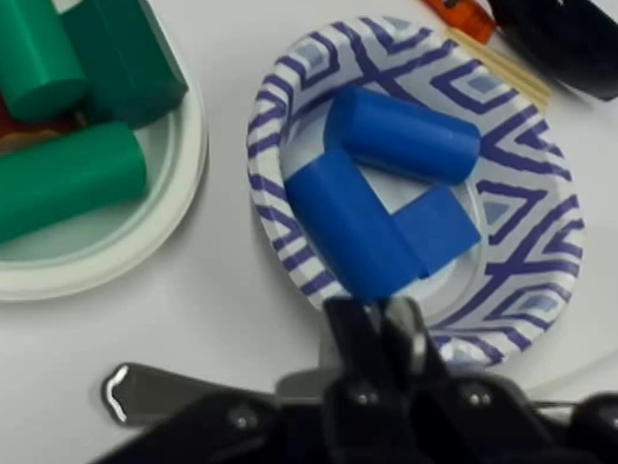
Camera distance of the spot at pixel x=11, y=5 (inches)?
11.3 inches
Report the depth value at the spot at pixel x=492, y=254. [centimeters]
37.2 centimeters
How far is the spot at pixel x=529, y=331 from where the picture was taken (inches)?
13.1 inches
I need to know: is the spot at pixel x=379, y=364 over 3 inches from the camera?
yes
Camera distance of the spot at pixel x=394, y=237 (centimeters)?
33.5 centimeters
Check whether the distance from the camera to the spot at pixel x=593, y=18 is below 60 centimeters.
yes
